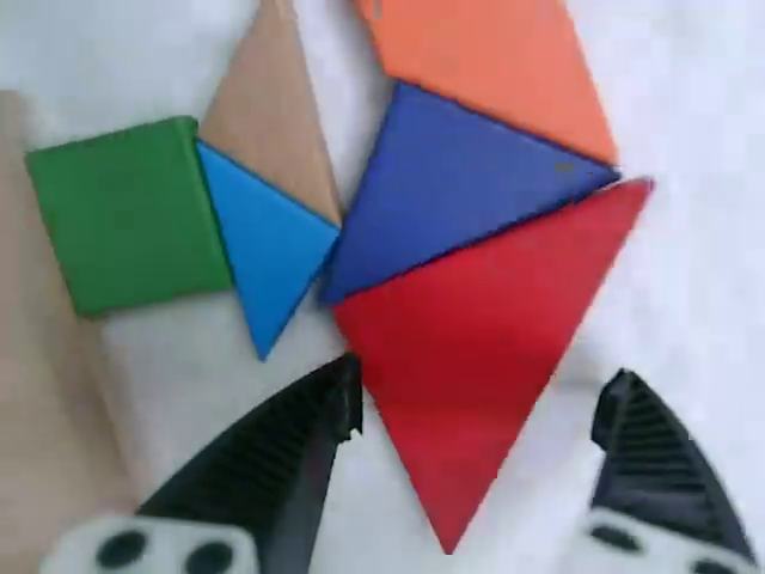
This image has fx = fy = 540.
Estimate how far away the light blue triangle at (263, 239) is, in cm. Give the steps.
Physical size ≈ 2.5 cm
Edges: (226, 250), (329, 222)
Size in pixels = sqrt((329 - 226)^2 + (250 - 222)^2) = 107 px
Distance = focal length * physical size / size in pixels = 540 * 2.5 / 107 = 12.6 cm
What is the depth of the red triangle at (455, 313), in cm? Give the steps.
Physical size ≈ 4.0 cm
Edges: (394, 279), (553, 368)
Size in pixels = sqrt((553 - 394)^2 + (368 - 279)^2) = 182 px
Distance = focal length * physical size / size in pixels = 540 * 4.0 / 182 = 11.9 cm
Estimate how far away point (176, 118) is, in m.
0.115
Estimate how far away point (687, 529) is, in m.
0.076
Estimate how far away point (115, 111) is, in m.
0.123
